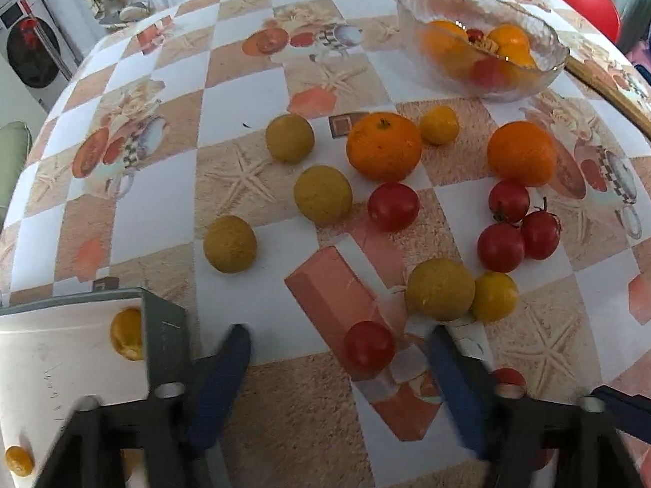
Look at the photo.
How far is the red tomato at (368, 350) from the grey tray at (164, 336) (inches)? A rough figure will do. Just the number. 3
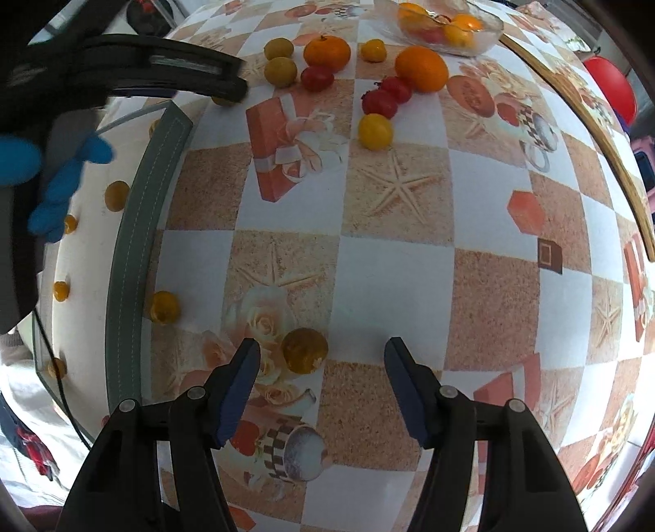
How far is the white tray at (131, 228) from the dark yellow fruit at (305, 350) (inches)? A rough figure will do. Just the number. 5
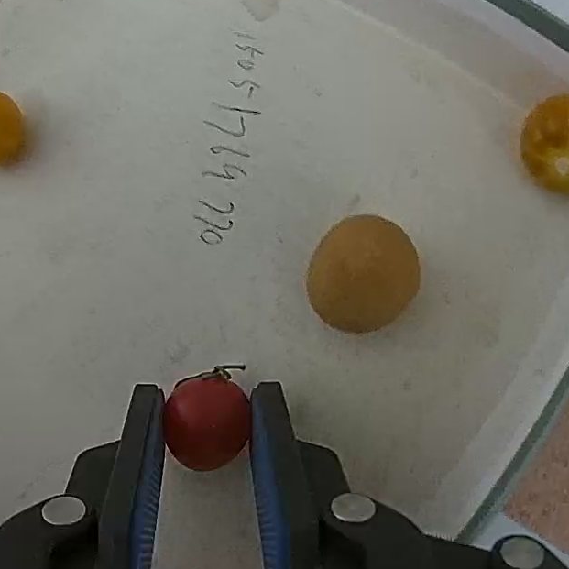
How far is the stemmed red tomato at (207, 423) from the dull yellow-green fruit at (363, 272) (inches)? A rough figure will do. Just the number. 2
